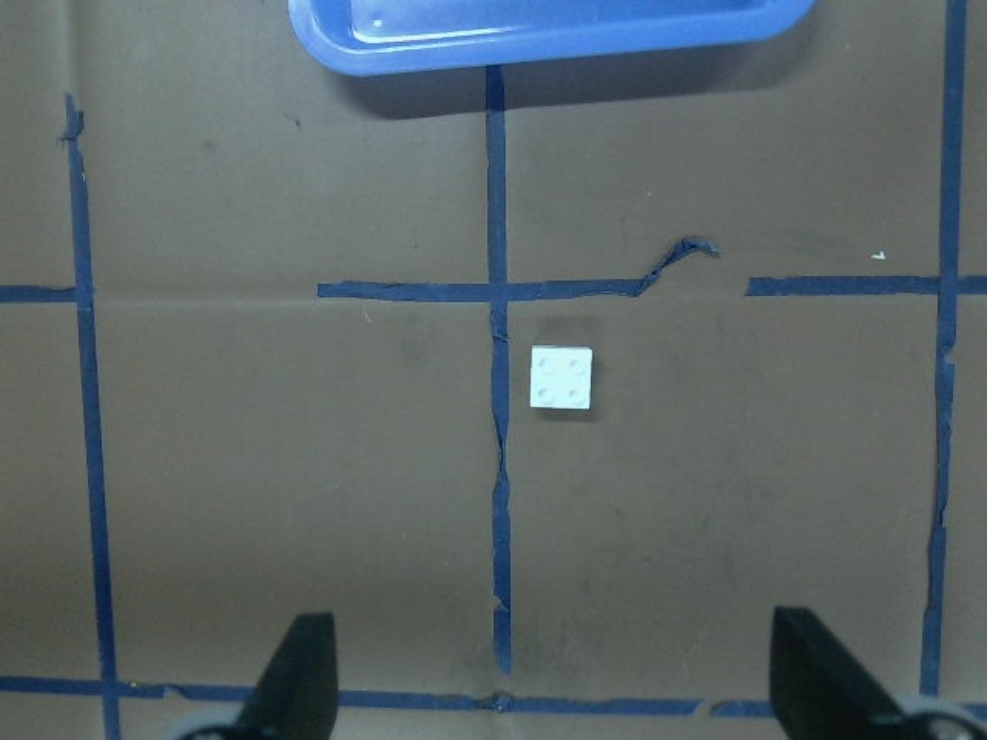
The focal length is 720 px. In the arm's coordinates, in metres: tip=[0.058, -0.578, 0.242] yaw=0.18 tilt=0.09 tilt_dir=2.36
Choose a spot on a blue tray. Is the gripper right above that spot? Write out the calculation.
Blue tray: pixel (358, 37)
Where the gripper would land: (541, 455)
Offset right in the image ≈ -0.093 m
Offset up in the image ≈ 0.229 m
Image right, in the arm's axes = (cos(yaw), sin(yaw)) = (cos(0.18), sin(0.18)) = (0.984, 0.179)
Image up, in the arm's axes = (-sin(yaw), cos(yaw)) = (-0.179, 0.984)
Move = offset right × image right + offset up × image up = -0.093 × (0.984, 0.179) + 0.229 × (-0.179, 0.984) = (-0.133, 0.209) m
Target = tip + move = (0.058, -0.578) + (-0.133, 0.209) = (-0.075, -0.369) m
Length of the move = √((-0.133)² + 0.209²) = 0.248 m
Lined up (within 0.02 m)? 0.248 ≥ 0.02, so no
